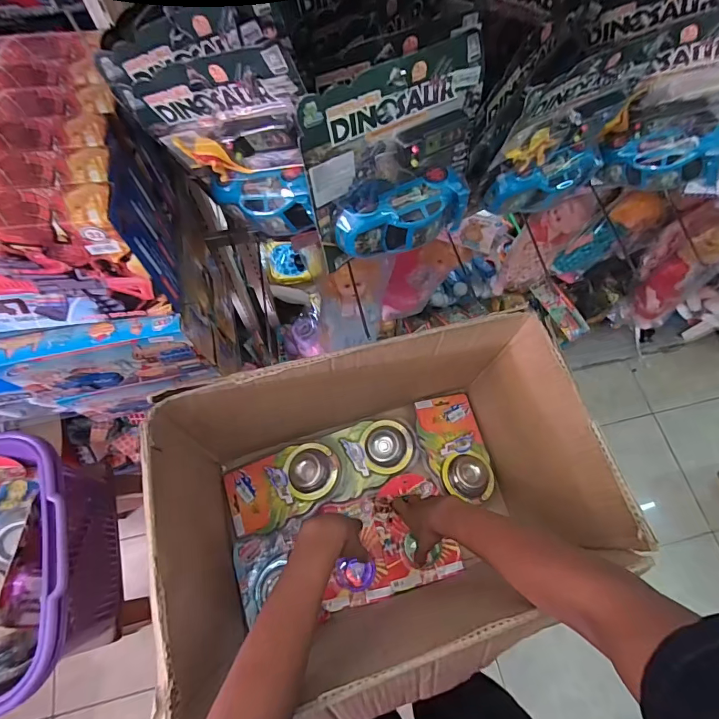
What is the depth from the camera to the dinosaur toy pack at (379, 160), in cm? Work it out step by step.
Edge pixels: (475, 28), (333, 266)
Physical span across the view ≈ 29.2 cm
Apparent span = √((475 - 333)² + (266 - 28)²) = 277 px
Focal length ≈ 420 px
Distance from the camera = focal length · physical span / apparent span = 420 · 29.2 / 277 = 44.3 cm
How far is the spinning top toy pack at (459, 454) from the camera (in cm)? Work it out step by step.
Edge pixels: (438, 396), (476, 503)
Physical span across the view ≈ 19.0 cm
Apparent span = √((476 - 438)² + (503 - 396)²) = 114 px
Distance from the camera = focal length · physical span / apparent span = 420 · 19.0 / 114 = 70.0 cm
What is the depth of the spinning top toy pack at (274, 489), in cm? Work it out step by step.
Edge pixels: (229, 507), (339, 464)
Physical span across the view ≈ 18.8 cm
Apparent span = √((339 - 229)² + (507 - 464)²) = 118 px
Distance from the camera = focal length · physical span / apparent span = 420 · 18.8 / 118 = 66.9 cm
